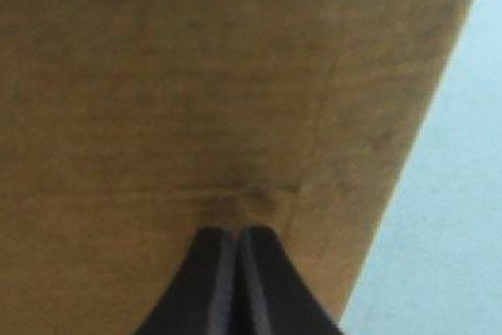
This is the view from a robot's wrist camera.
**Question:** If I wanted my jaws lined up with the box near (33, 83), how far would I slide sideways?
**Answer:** For the box near (33, 83): 2.5 cm left.

